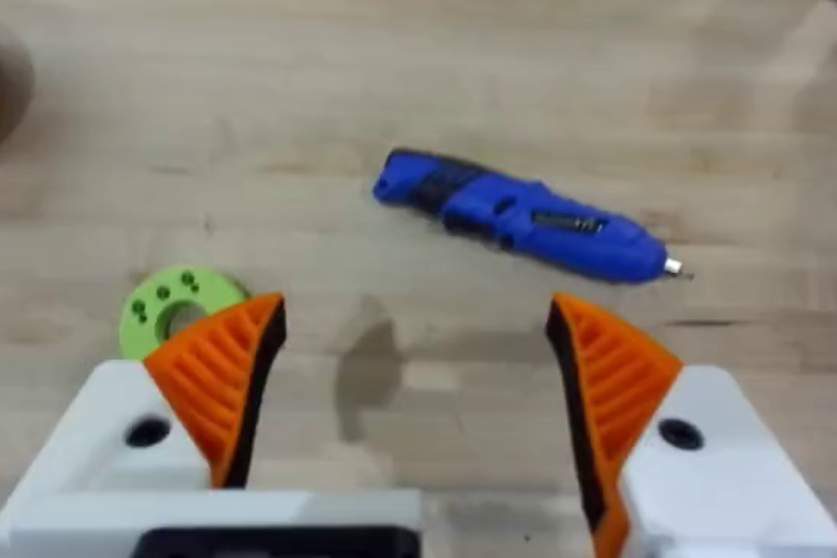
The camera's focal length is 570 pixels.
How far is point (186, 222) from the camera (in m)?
0.421
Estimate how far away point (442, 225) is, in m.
0.422
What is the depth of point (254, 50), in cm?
44.9
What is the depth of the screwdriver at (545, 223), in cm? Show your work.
Actual span ≈ 23.0 cm
Endpoints: (382, 169), (681, 269)
Span in the image = √((681 - 382)² + (269 - 169)²) = 315 px
Distance from the camera = focal length · actual span / span in the image = 570 · 23.0 / 315 = 41.6 cm
